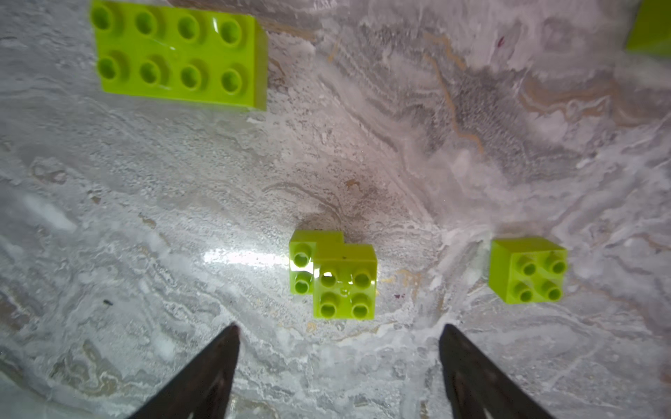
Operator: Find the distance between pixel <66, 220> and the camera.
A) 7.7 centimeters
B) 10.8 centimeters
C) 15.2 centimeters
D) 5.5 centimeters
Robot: C) 15.2 centimeters
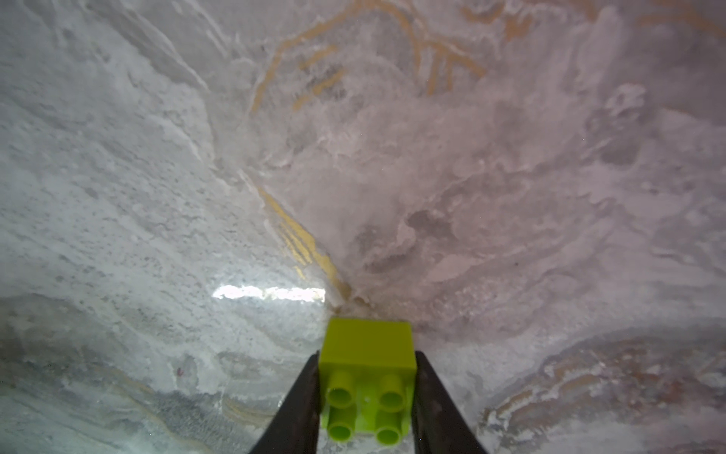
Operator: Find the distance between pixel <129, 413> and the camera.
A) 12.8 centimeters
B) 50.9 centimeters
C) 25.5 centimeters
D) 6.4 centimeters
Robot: A) 12.8 centimeters
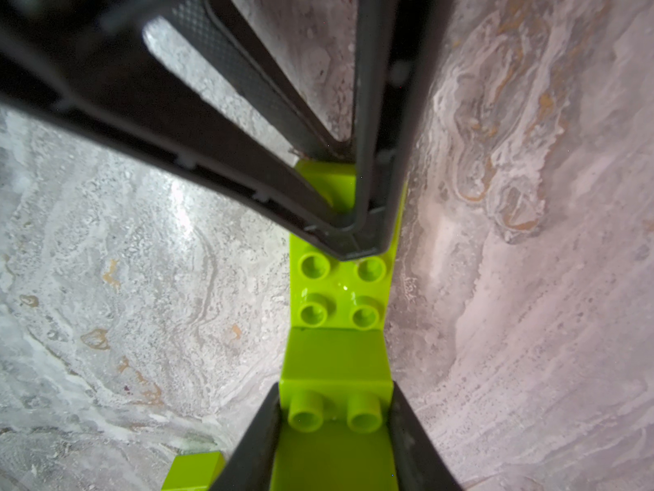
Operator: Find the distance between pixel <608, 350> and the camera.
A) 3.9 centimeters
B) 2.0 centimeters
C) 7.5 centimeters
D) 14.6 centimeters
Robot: D) 14.6 centimeters
